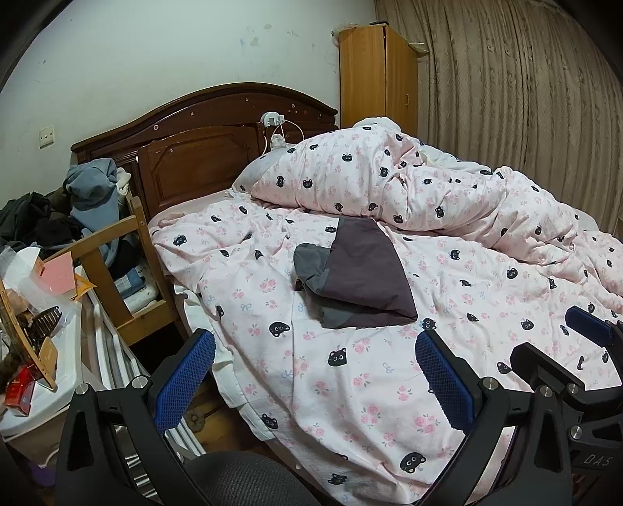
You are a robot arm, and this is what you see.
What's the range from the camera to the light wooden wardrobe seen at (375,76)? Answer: approx. 1302 millimetres
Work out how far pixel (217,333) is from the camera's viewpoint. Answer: approx. 388 millimetres
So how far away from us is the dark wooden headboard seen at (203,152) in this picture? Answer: approx. 1014 millimetres
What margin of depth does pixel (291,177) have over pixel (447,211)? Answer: approx. 161 millimetres
